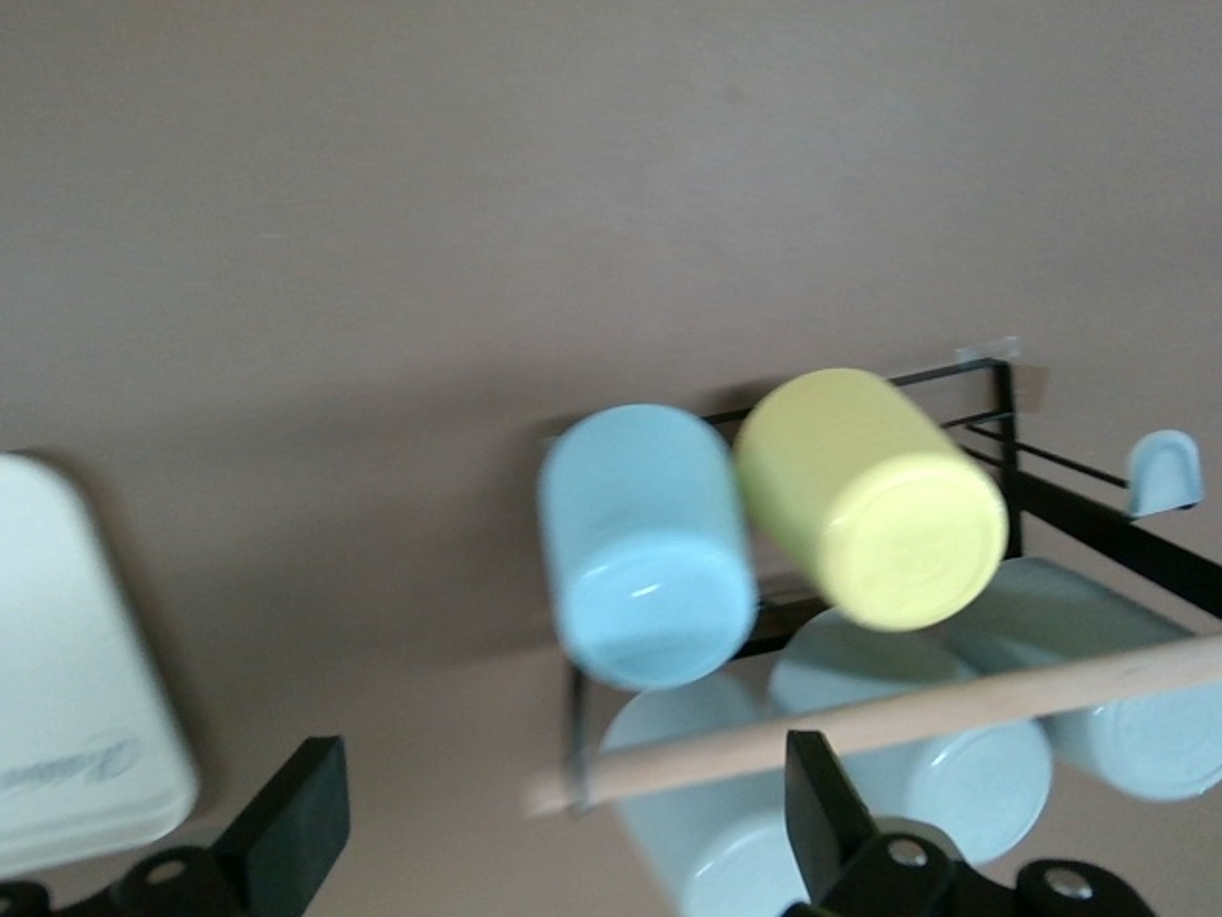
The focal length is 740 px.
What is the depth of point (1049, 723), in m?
0.25
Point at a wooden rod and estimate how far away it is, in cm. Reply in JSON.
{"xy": [1186, 663], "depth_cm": 21.2}
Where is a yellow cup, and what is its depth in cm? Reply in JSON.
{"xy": [867, 495], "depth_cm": 20.8}
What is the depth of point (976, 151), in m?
0.34
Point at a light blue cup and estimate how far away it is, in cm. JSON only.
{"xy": [646, 554], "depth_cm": 21.6}
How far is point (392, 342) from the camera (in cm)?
34.9
